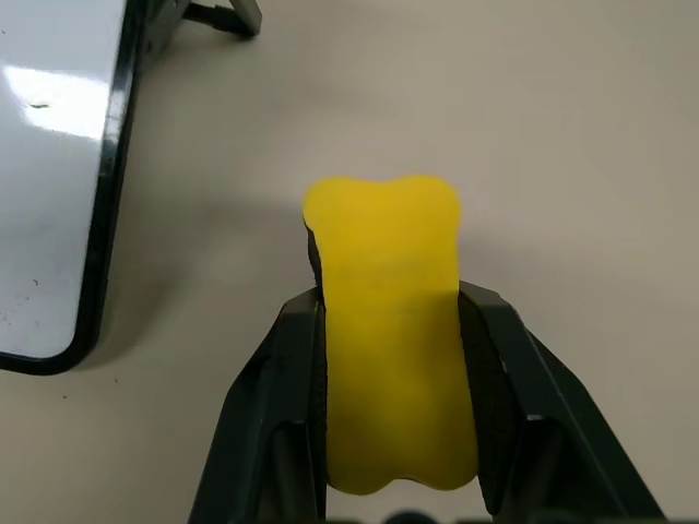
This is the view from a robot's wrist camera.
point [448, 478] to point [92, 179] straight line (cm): 10.4
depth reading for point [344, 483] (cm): 7.7
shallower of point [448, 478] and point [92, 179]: point [448, 478]
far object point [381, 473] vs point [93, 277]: point [93, 277]
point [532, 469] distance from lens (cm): 6.4
